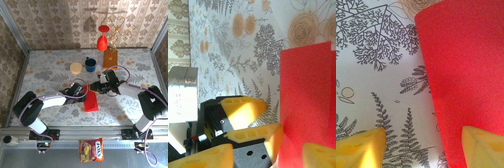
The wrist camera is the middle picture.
Input: State the distance between the gripper fingertips and the paper located at x=334, y=105. [inches] A rough figure will do. Return JSON.
Output: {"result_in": 3}
